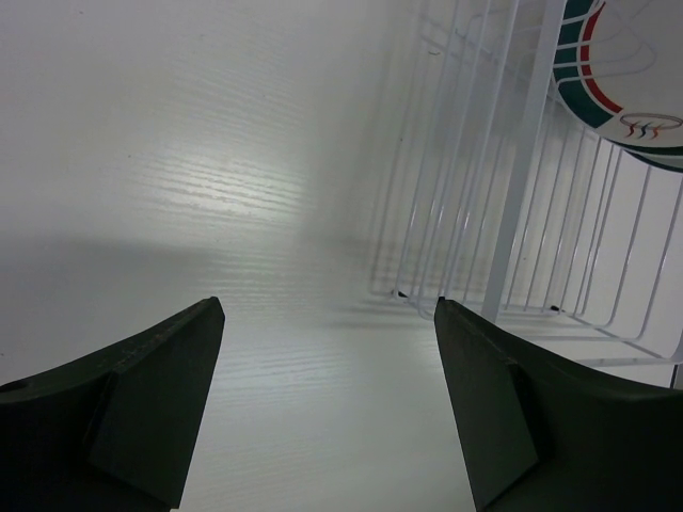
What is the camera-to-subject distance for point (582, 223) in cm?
45.3

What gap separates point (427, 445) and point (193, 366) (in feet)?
1.025

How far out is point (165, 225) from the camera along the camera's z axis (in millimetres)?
226

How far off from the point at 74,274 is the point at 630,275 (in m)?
0.609

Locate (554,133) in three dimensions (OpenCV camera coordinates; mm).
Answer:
(205, -120, 406)

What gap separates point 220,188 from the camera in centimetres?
23.9

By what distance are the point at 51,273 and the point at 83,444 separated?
0.543 feet

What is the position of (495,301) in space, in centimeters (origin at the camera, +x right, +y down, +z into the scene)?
(7.8, 2.3, 21.8)

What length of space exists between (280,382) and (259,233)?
102 millimetres

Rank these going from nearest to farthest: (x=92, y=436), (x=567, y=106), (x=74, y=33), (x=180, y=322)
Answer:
(x=92, y=436), (x=180, y=322), (x=74, y=33), (x=567, y=106)

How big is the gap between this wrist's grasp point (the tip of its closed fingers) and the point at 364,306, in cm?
16.4

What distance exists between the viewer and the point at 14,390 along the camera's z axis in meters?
0.070

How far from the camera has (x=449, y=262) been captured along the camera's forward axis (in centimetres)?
35.2

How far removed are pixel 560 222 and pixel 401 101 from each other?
0.239 metres

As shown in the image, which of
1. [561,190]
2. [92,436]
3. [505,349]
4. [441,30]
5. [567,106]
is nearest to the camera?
[92,436]

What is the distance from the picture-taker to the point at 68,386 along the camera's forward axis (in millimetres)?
72

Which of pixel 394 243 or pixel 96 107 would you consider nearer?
pixel 96 107

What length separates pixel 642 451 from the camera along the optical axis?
0.051 meters

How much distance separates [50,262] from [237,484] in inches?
7.09

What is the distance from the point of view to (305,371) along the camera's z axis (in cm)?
29.1

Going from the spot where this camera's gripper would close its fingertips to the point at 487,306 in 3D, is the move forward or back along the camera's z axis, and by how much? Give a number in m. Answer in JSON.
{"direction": "forward", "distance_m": 0.070}

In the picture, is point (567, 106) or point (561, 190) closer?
point (567, 106)

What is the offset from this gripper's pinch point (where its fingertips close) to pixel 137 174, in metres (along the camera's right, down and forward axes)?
(-0.101, -0.061, 0.065)

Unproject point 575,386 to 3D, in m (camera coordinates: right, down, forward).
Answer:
(0.039, 0.022, 0.070)

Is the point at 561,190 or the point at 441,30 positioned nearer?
the point at 441,30

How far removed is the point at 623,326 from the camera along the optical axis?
1.828 ft

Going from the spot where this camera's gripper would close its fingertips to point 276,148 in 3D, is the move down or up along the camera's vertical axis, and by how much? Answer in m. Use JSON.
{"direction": "up", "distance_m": 0.084}
